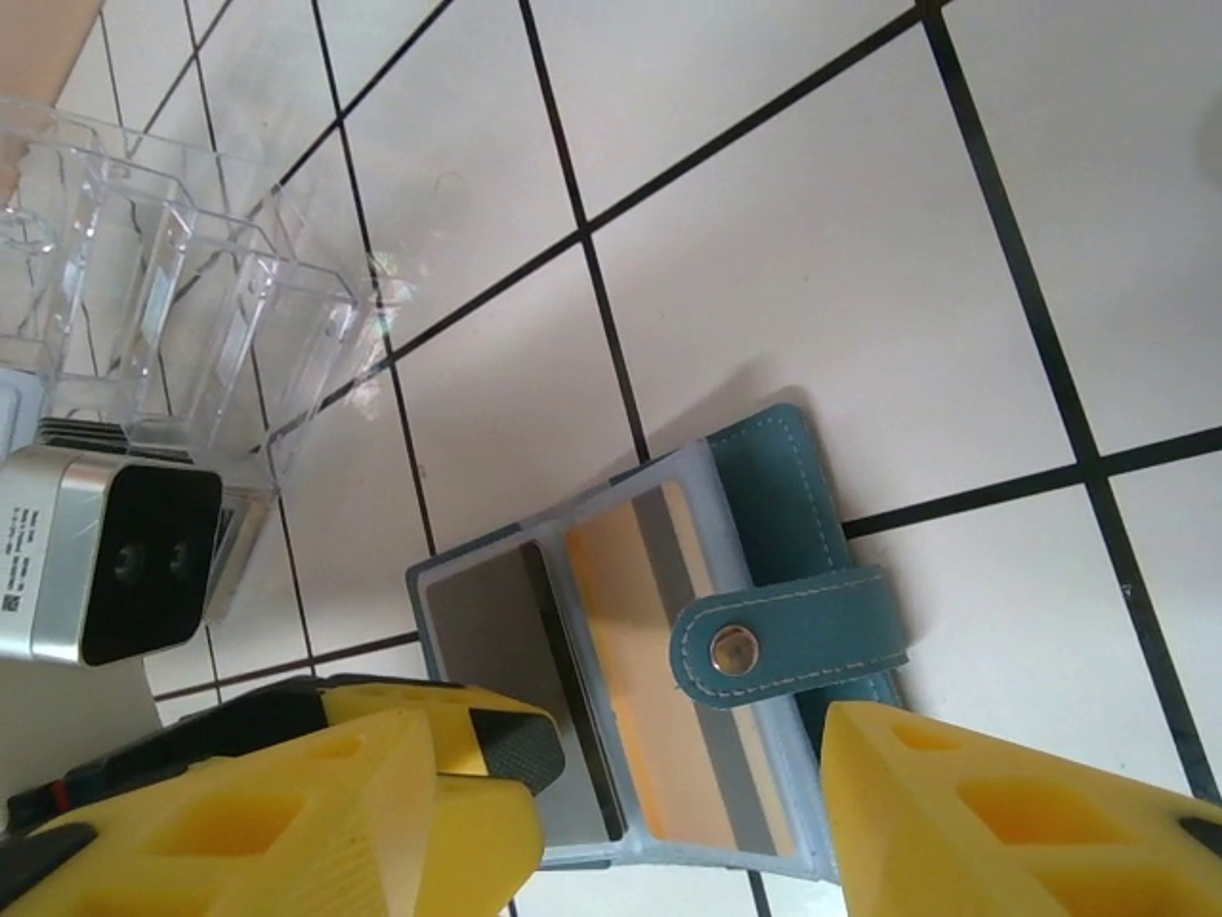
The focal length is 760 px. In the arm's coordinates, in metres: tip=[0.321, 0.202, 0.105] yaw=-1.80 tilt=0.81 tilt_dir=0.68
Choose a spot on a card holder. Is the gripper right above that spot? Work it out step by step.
Card holder: at (596, 610)
Going straight down, the gripper lands at: (869, 632)
Offset right in the image ≈ -0.075 m
Offset up in the image ≈ -0.003 m
Image right, in the arm's axes = (cos(yaw), sin(yaw)) = (cos(-1.80), sin(-1.80)) = (-0.227, -0.974)
Image up, in the arm's axes = (-sin(yaw), cos(yaw)) = (0.974, -0.227)
Move = offset right × image right + offset up × image up = -0.075 × (-0.227, -0.974) + (-0.003) × (0.974, -0.227) = (0.014, 0.074) m
Target = tip + move = (0.321, 0.202) + (0.014, 0.074) = (0.335, 0.276) m
Distance to move = √(0.014² + 0.074²) = 0.075 m
Lined up (within 0.02 m)? 0.075 ≥ 0.02, so no
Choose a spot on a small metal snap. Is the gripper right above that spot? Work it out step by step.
Small metal snap: at (745, 648)
Going straight down, the gripper lands at: (869, 632)
Offset right in the image ≈ -0.017 m
Offset up in the image ≈ -0.001 m
Image right, in the arm's axes = (cos(yaw), sin(yaw)) = (cos(-1.80), sin(-1.80)) = (-0.227, -0.974)
Image up, in the arm's axes = (-sin(yaw), cos(yaw)) = (0.974, -0.227)
Move = offset right × image right + offset up × image up = -0.017 × (-0.227, -0.974) + (-0.001) × (0.974, -0.227) = (0.003, 0.017) m
Target = tip + move = (0.321, 0.202) + (0.003, 0.017) = (0.324, 0.219) m
Distance to move = √(0.003² + 0.017²) = 0.017 m
Lined up (within 0.02 m)? 0.017 < 0.02, so yes
